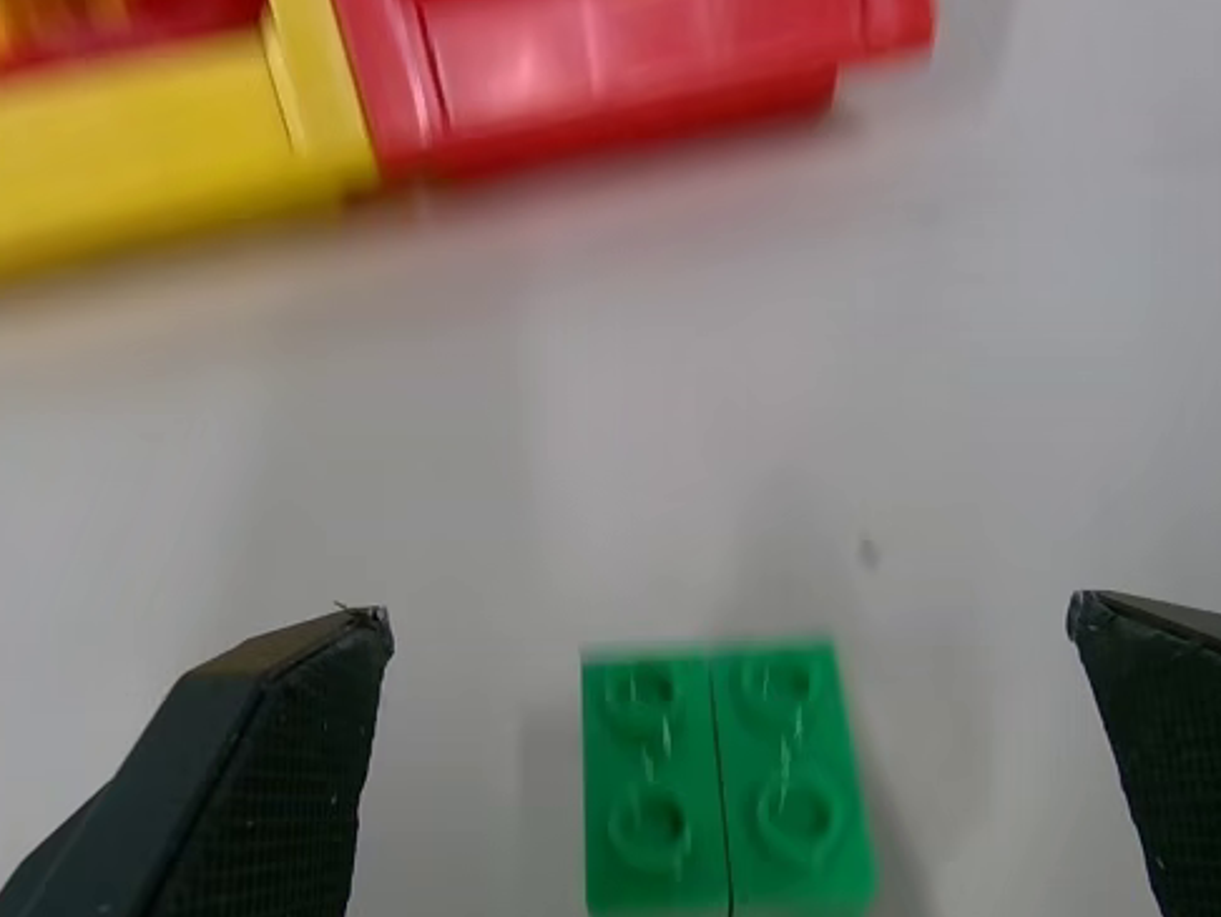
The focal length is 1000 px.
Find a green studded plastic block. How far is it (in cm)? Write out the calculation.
Location: (790, 780)
Edge pixels: (726, 810), (861, 801)
Apparent size = √((861 − 726)² + (810 − 801)²) = 135 px
Actual size ≈ 1.7 cm
Distance from the camera = focal length × actual size ÷ apparent size = 1000 × 1.7 ÷ 135 = 12.6 cm
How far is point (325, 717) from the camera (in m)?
0.08
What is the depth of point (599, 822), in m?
0.12
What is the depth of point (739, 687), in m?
0.13
